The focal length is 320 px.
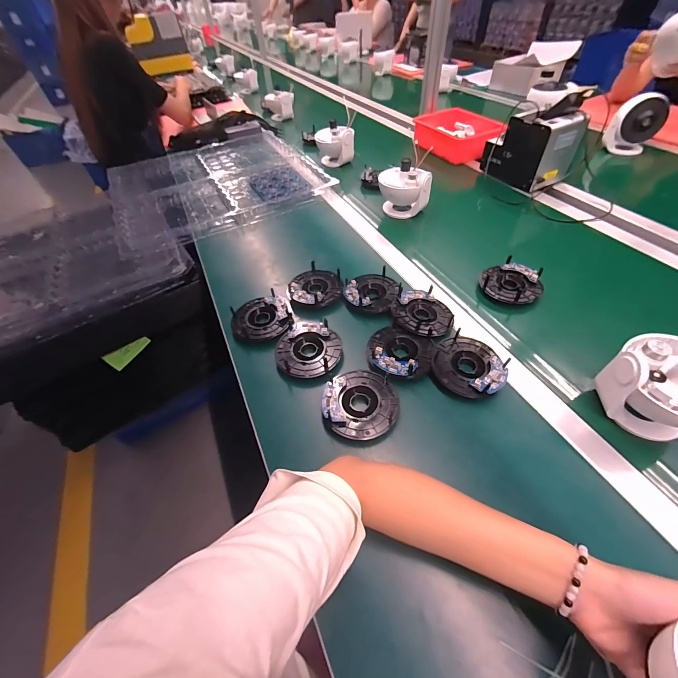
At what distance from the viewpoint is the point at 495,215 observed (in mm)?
881

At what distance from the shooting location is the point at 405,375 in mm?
443

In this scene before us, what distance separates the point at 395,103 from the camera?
1993 millimetres

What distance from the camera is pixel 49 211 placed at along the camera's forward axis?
103.0cm

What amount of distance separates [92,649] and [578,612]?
30.9 cm

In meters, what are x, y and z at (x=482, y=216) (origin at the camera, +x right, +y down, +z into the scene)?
(0.409, -0.348, 0.905)

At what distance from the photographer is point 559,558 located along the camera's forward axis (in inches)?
9.80

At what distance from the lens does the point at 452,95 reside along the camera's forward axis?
1571 mm

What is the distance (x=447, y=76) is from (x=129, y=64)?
4.273 feet

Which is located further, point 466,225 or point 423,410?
point 466,225

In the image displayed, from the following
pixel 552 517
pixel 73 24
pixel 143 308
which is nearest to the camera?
pixel 552 517

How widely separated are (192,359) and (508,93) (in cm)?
173.4

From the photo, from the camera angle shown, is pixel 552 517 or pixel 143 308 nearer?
pixel 552 517

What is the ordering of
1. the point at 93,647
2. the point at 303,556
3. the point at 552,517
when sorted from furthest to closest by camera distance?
the point at 552,517, the point at 303,556, the point at 93,647

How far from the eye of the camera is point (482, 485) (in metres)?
0.37

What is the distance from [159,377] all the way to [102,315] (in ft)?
0.90

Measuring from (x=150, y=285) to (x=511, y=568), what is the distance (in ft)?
2.65

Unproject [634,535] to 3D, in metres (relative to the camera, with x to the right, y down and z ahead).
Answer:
(0.300, 0.199, 0.322)

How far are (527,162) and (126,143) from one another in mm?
1390

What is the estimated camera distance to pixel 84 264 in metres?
0.83

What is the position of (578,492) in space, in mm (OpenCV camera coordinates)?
(264, 168, 349)

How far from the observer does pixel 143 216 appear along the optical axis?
88.1cm

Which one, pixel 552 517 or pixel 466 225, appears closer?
pixel 552 517
